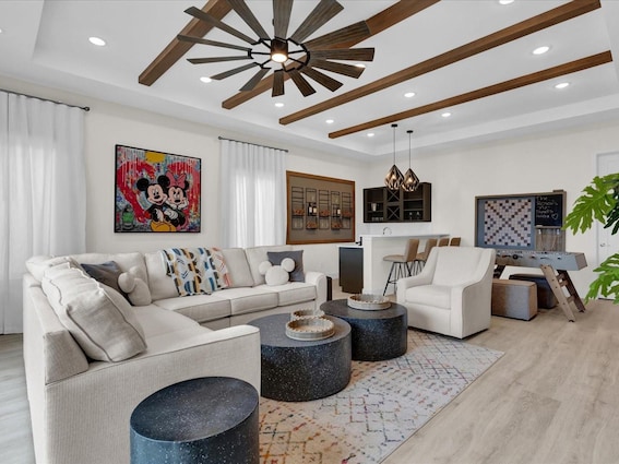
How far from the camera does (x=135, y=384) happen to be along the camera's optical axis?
1.49 m

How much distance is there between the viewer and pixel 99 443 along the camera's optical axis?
1399mm

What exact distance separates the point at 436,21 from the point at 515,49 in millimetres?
1049

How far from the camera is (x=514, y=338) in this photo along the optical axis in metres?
3.51

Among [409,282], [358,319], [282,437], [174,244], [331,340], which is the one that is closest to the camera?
[282,437]

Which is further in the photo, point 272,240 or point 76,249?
point 272,240

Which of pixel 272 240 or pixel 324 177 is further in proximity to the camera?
pixel 324 177

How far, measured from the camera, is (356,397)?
7.62 ft

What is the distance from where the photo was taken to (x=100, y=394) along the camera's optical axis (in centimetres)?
140

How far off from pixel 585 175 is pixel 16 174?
756 cm

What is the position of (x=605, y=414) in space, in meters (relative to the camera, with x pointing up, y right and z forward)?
(-1.11, 1.80, 2.09)

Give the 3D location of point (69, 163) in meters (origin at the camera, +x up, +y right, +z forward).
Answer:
(0.79, -2.76, 4.02)

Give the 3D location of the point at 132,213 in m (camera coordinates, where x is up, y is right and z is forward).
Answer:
(0.24, -2.29, 4.52)

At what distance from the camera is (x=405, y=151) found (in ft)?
22.9

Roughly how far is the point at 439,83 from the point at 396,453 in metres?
3.92

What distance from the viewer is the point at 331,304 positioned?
3.38 metres

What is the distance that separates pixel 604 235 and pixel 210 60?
5.99 m

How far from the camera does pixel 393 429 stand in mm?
1971

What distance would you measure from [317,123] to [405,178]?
179 cm

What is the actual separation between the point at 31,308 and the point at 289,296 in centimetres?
243

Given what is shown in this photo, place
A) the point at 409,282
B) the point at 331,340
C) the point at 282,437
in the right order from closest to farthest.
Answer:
the point at 282,437 < the point at 331,340 < the point at 409,282

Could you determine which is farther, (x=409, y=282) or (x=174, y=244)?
(x=174, y=244)

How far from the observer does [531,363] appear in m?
2.89
